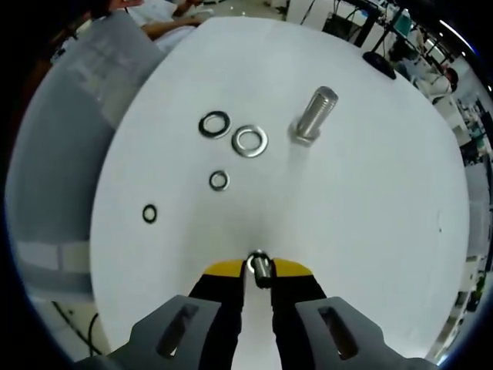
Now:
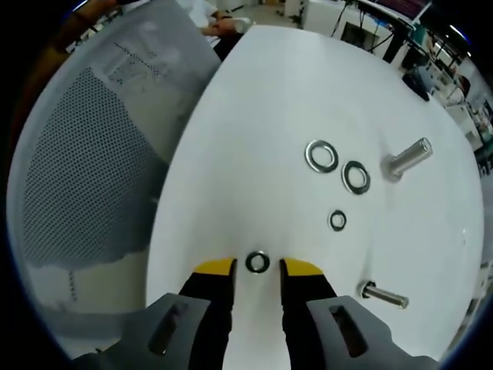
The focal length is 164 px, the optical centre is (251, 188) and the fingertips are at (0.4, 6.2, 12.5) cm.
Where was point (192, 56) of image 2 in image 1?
[139, 56]
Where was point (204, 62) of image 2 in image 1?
[150, 59]
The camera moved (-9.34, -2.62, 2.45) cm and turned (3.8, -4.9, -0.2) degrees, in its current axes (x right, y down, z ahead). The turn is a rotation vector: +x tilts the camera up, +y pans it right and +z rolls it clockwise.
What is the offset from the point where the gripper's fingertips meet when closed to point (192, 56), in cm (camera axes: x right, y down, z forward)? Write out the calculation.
Match in image 1: (139, 56)
Lens distortion: too large to triangulate
Depth by eye ≈ 16.2 cm
Right of the camera ≈ -8.2 cm
Down from the camera ≈ -18.5 cm
Offset = (right, down, depth) − fingertips = (-8.2, -18.5, 16.2) − (0.4, 6.2, 12.5) = (-8.6, -24.7, 3.7) cm
Between the fingers? no
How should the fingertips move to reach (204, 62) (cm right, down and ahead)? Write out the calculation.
Match in image 1: (150, 59)
Lens distortion: too large to triangulate
Depth by eye ≈ 18.1 cm
Right of the camera ≈ -7.0 cm
Down from the camera ≈ -18.7 cm
Offset = (right, down, depth) − fingertips = (-7.0, -18.7, 18.1) − (0.4, 6.2, 12.5) = (-7.4, -24.9, 5.6) cm
Between the fingers? no
